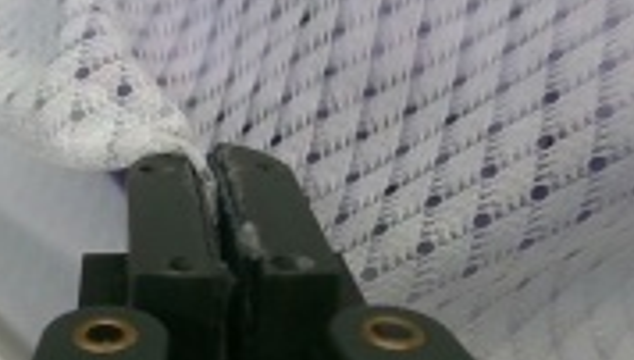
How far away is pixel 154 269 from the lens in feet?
0.25

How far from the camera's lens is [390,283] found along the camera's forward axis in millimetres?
146

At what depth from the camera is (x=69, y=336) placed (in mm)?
67

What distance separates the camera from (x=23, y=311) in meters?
0.16

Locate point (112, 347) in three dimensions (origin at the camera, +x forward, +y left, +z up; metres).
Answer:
(0.067, 0.018, -0.015)

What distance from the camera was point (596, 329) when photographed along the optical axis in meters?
0.15

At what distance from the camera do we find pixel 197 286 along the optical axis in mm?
77

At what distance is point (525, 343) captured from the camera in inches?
5.85

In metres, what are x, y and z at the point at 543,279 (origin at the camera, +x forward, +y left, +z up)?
(0.155, -0.041, -0.019)

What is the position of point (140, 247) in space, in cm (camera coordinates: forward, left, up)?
(8.0, 1.9, -0.7)

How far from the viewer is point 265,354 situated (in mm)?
78

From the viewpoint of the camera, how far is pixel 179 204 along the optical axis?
91mm
